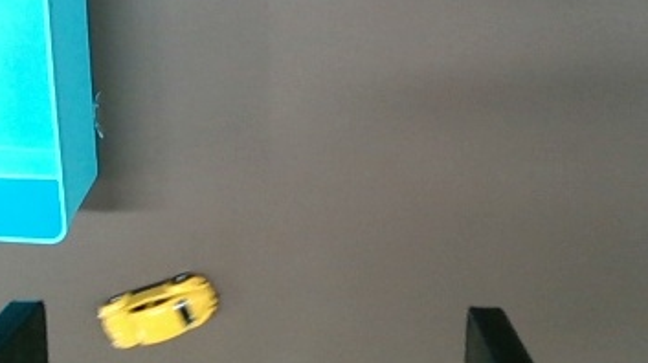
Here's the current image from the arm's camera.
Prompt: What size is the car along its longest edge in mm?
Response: 111 mm

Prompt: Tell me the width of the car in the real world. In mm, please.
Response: 54 mm

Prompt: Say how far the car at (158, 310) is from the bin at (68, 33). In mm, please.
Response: 272 mm

